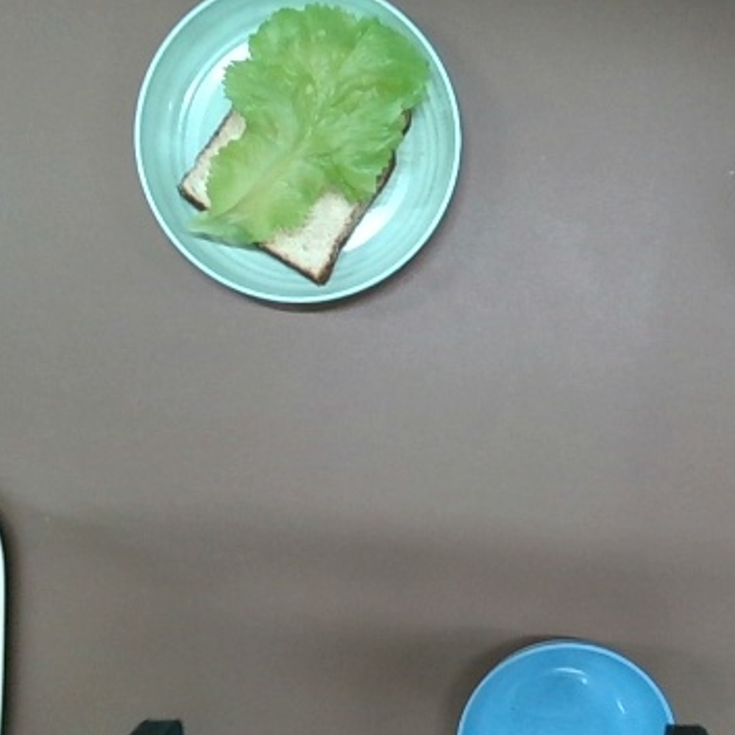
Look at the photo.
I'm curious, is the plate at pixel (182,103) narrower than 400 millimeters? Return JSON.

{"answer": true}

Which side of the image should the plate at pixel (182,103) move toward to become horizontally centred? Return JSON.

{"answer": "right"}

